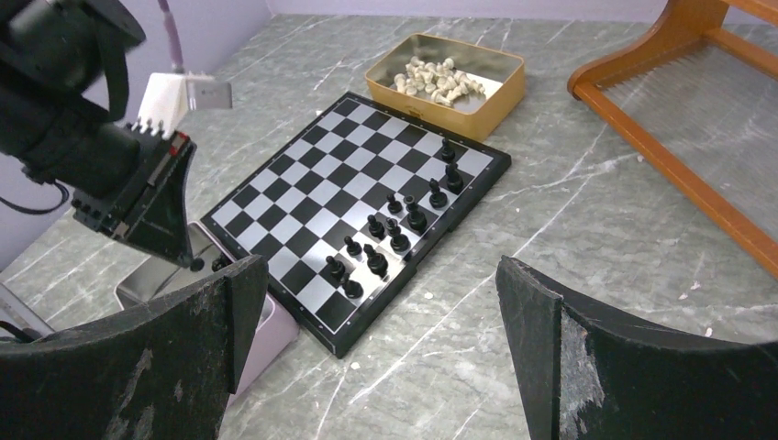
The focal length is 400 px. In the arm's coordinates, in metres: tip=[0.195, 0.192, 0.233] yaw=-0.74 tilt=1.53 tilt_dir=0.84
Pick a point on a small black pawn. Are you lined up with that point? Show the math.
Small black pawn: pixel (352, 247)
Where the gripper would land if it went straight down: (461, 407)
Error right in the picture: about -0.095 m
Error up in the picture: about 0.154 m
Picture right, in the arm's axes = (cos(yaw), sin(yaw)) = (cos(-0.74), sin(-0.74)) = (0.738, -0.674)
Picture up, in the arm's axes = (-sin(yaw), cos(yaw)) = (0.674, 0.738)
Move = error right * picture right + error up * picture up = -0.095 * (0.738, -0.674) + 0.154 * (0.674, 0.738) = (0.034, 0.178) m
Goal = tip + move = (0.195, 0.192) + (0.034, 0.178) = (0.229, 0.370) m
Length of the move = sqrt(0.034^2 + 0.178^2) = 0.181 m
Lined up (within 0.02 m)? 0.181 >= 0.02, so no
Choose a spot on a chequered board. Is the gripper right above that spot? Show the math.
Chequered board: pixel (363, 156)
Where the gripper would land if it went straight down: (461, 407)
Error right in the picture: about -0.093 m
Error up in the picture: about 0.294 m
Picture right, in the arm's axes = (cos(yaw), sin(yaw)) = (cos(-0.74), sin(-0.74)) = (0.738, -0.674)
Picture up, in the arm's axes = (-sin(yaw), cos(yaw)) = (0.674, 0.738)
Move = error right * picture right + error up * picture up = -0.093 * (0.738, -0.674) + 0.294 * (0.674, 0.738) = (0.130, 0.280) m
Goal = tip + move = (0.195, 0.192) + (0.130, 0.280) = (0.325, 0.472) m
Length of the move = sqrt(0.130^2 + 0.280^2) = 0.309 m
Lined up (within 0.02 m)? 0.309 >= 0.02, so no
